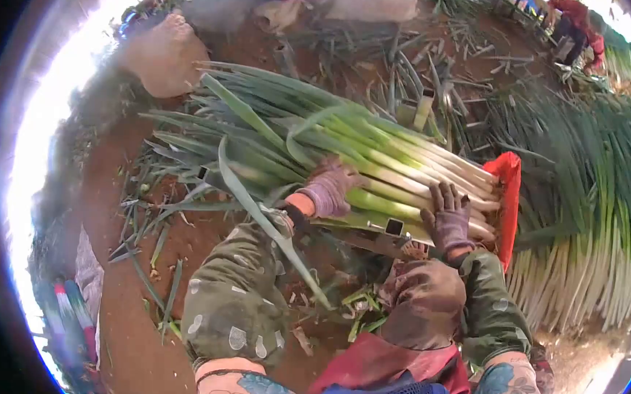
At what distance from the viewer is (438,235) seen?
408 mm

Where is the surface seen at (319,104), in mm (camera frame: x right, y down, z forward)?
(5, -223, 505)

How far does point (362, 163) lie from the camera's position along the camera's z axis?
479 mm

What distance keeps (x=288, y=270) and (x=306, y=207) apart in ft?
1.557

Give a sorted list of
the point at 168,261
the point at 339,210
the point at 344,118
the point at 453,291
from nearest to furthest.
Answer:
the point at 453,291 → the point at 339,210 → the point at 344,118 → the point at 168,261

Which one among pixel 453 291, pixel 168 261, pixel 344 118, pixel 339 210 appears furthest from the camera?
pixel 168 261

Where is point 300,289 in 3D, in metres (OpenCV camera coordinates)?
(-0.059, 0.326, 0.743)

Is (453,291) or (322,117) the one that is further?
(322,117)

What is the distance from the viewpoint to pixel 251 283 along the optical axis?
0.863 feet

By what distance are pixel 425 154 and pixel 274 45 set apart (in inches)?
44.69

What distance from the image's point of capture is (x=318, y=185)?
1.343 ft

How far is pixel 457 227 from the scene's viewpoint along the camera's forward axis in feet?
1.308

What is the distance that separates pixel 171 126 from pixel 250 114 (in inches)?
11.87

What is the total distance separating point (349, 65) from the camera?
3.149 feet

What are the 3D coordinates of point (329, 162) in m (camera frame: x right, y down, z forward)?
(0.027, -0.070, 0.450)

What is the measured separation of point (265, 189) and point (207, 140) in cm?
21.0

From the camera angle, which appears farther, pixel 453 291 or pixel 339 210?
pixel 339 210

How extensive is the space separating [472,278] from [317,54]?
3.872 feet

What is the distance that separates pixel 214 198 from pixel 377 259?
646 millimetres

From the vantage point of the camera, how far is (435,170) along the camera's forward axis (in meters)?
0.470

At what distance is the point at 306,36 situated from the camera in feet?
3.493

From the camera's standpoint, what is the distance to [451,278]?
281 millimetres
